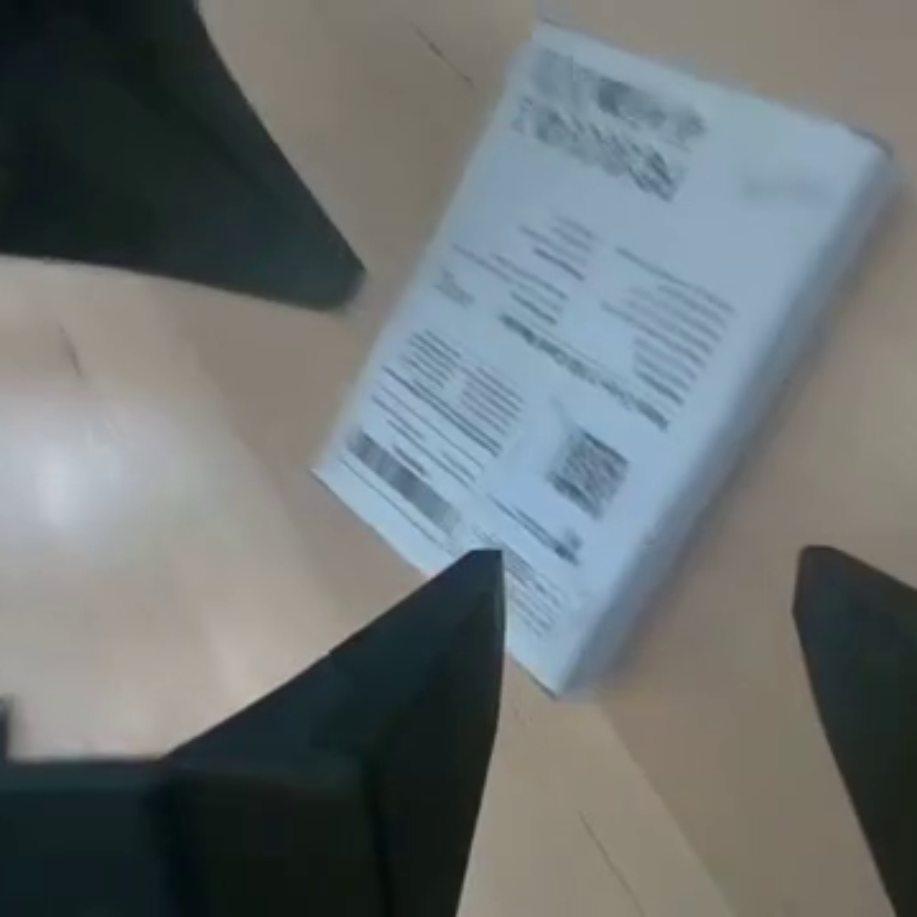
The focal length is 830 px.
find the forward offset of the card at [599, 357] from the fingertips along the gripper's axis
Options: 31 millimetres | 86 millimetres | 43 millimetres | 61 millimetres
61 millimetres
